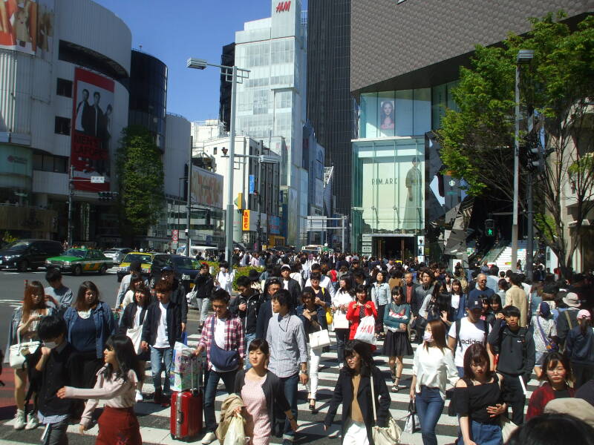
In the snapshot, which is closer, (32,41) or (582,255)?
(582,255)

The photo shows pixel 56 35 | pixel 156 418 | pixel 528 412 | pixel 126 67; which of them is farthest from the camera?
pixel 126 67

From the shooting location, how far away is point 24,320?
21.6 feet

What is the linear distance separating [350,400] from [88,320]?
3.24m

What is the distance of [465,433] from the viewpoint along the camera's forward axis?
4.52 m

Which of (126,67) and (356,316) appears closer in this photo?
(356,316)

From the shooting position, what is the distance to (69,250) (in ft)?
106

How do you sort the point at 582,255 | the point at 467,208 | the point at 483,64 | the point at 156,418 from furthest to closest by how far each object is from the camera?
the point at 467,208 → the point at 582,255 → the point at 483,64 → the point at 156,418

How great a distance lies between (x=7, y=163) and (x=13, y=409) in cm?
4316

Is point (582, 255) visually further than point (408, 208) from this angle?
No

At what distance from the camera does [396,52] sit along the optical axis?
141 ft

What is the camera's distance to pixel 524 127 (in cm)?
1944

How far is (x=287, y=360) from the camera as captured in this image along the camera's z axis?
6.50 meters

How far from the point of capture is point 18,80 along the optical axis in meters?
44.9

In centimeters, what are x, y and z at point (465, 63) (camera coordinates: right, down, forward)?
(1218, -1148, 3862)

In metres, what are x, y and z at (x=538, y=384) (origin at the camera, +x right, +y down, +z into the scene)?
(4.20, 2.82, 9.30)

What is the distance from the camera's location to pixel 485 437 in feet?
14.9

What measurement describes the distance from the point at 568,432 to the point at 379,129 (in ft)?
150

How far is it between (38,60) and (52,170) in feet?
31.6

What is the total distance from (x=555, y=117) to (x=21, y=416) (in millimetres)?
17951

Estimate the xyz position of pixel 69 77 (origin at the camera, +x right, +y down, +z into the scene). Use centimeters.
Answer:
(-2130, -1359, 5016)

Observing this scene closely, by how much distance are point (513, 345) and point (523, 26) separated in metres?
32.1

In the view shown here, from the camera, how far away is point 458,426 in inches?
274
